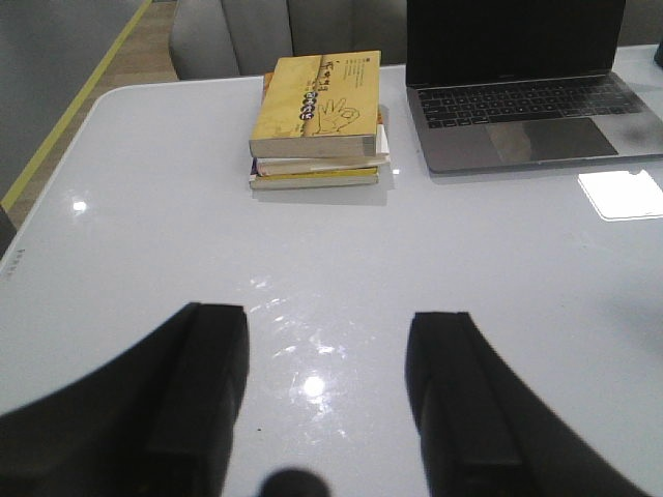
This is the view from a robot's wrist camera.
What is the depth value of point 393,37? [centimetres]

98.8 centimetres.

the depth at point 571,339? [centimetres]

43.1 centimetres.

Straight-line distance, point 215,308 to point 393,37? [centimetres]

96.7 centimetres.

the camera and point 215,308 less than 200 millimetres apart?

Yes.

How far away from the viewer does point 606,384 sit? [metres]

0.399 metres.

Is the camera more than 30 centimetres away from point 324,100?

Yes.

